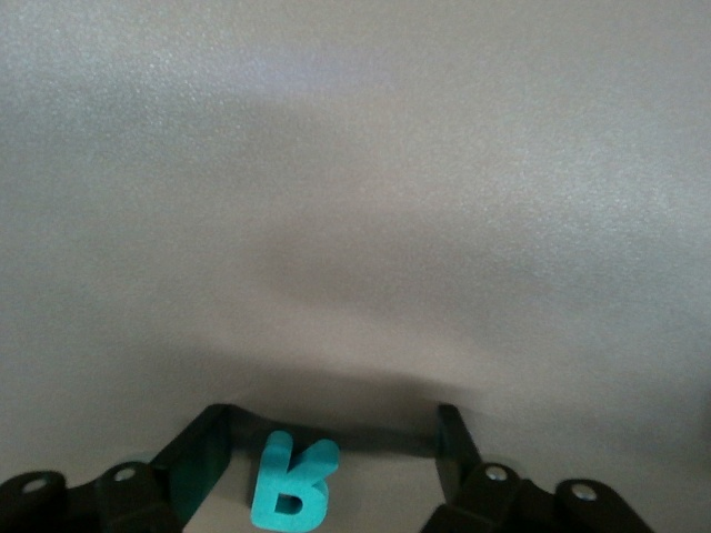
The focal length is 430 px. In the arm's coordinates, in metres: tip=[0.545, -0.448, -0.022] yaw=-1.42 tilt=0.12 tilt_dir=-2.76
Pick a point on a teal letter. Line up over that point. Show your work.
Teal letter: at (290, 504)
Going straight down, the gripper lands at: (332, 433)
Gap right in the picture: about -0.014 m
Gap up in the picture: about -0.015 m
Picture right, in the arm's axes = (cos(yaw), sin(yaw)) = (cos(-1.42), sin(-1.42)) = (0.150, -0.989)
Picture up, in the arm's axes = (-sin(yaw), cos(yaw)) = (0.989, 0.150)
Move = gap right * picture right + gap up * picture up = -0.014 * (0.150, -0.989) + (-0.015) * (0.989, 0.150) = (-0.017, 0.012) m
Goal = tip + move = (0.545, -0.448) + (-0.017, 0.012) = (0.528, -0.436) m
Length of the move = sqrt((-0.017)^2 + 0.012^2) = 0.021 m
Lined up to begin with (within 0.02 m)? 0.021 >= 0.02, so no
